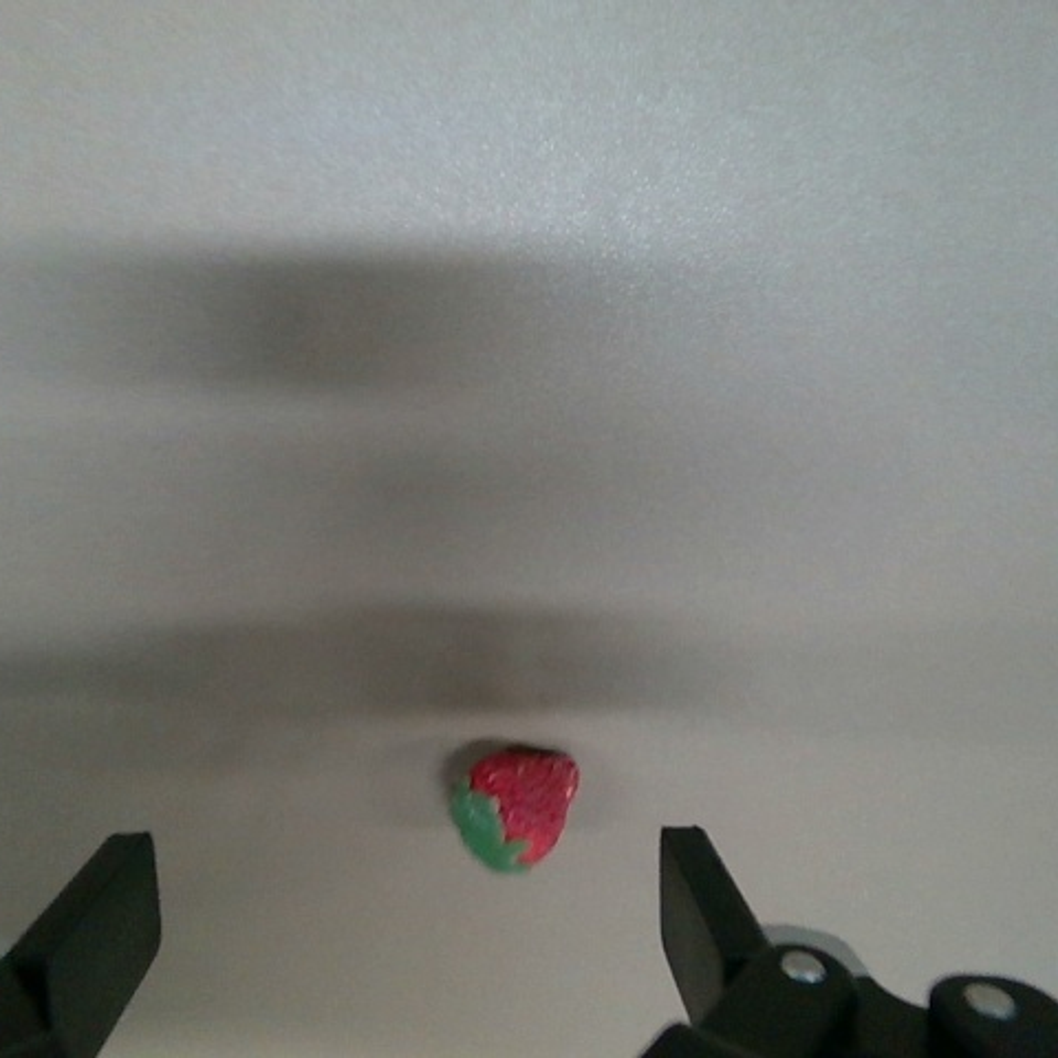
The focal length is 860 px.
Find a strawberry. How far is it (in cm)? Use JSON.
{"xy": [512, 803], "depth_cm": 23.6}
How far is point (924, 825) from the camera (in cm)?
25.9
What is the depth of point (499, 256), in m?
0.205
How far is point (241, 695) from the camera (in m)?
0.244
